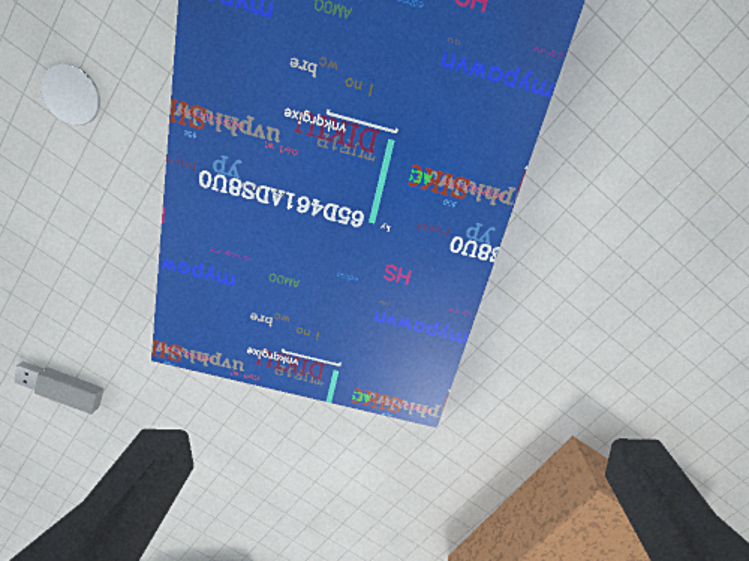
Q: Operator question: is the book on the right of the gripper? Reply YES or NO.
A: NO
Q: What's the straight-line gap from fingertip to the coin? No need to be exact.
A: around 213 millimetres
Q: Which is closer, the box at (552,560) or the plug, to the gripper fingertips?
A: the box
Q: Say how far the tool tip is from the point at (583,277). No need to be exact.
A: around 160 millimetres
